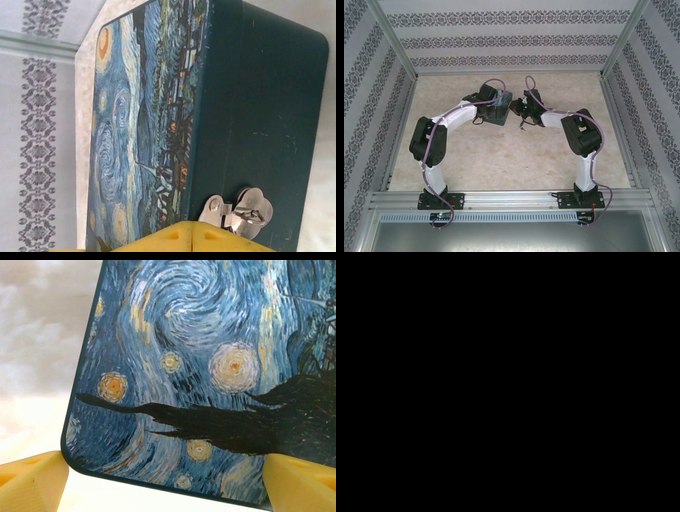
**Question:** if the hand moves 2.7cm straight ahead, does it still fall short of the silver hasp @ (241, 213)
(yes/no)
**Answer:** No.

**Question:** Before grasping the silver hasp @ (241, 213), should you move the gripper right? (yes/no)
**Answer:** Yes.

